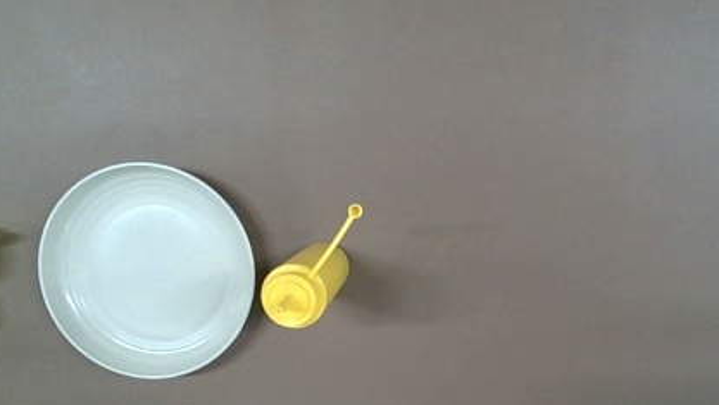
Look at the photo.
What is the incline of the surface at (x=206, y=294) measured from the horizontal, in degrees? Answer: 5 deg
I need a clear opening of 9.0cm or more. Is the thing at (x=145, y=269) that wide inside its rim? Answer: yes
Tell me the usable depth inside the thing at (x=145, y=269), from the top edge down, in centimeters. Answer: 1.8cm
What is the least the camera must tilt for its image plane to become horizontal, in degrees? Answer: 7 deg
